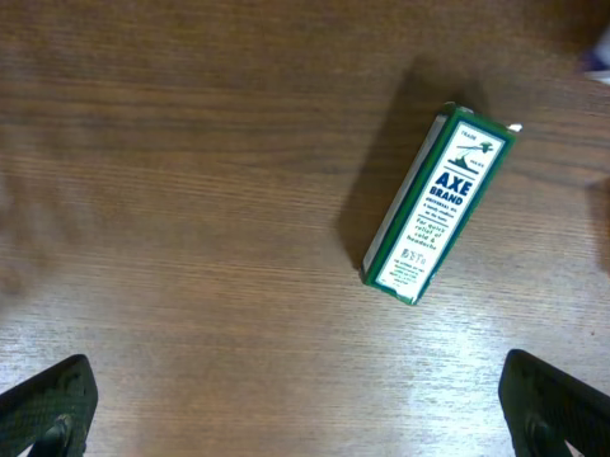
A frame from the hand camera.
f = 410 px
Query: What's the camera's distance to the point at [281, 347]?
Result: roughly 24.4 cm
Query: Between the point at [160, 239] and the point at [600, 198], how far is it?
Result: roughly 23.6 cm
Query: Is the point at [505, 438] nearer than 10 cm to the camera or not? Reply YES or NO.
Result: NO
